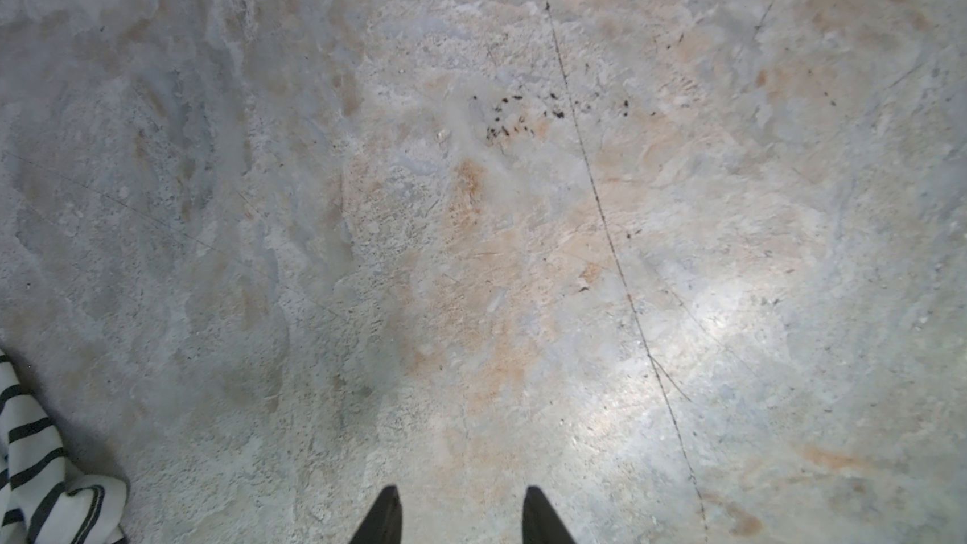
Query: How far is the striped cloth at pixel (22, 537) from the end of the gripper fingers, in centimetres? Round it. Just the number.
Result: 22
